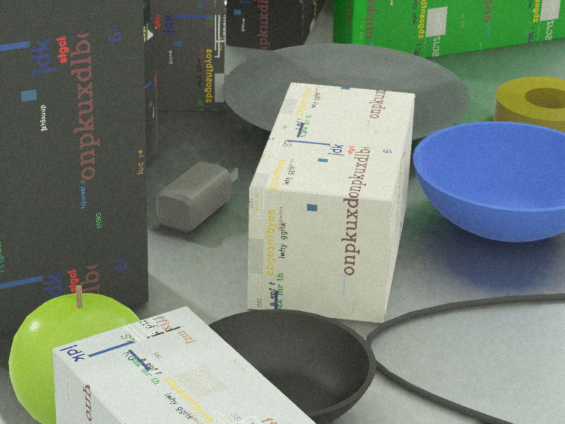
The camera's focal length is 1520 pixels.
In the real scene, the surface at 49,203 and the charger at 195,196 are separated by 12 centimetres, point to point.
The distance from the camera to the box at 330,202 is 73 centimetres.
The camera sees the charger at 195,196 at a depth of 83 centimetres.
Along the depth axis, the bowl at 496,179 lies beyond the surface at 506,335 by 13 centimetres.
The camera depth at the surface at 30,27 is 67 centimetres.
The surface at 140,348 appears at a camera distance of 60 centimetres.
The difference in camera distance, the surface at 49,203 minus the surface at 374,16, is -31 centimetres.
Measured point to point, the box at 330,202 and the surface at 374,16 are 33 centimetres apart.
